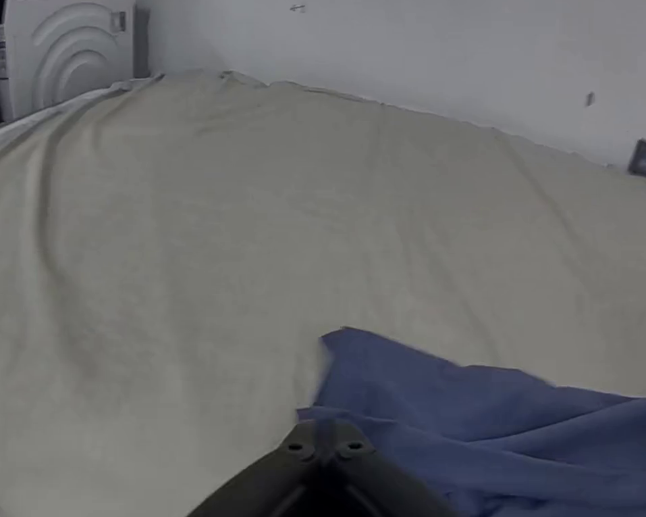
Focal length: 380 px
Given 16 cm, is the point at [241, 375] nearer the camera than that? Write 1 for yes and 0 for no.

0

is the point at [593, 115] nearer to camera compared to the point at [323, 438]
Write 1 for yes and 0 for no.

0

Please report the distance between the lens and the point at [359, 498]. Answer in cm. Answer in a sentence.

I'd estimate 7.2 cm.

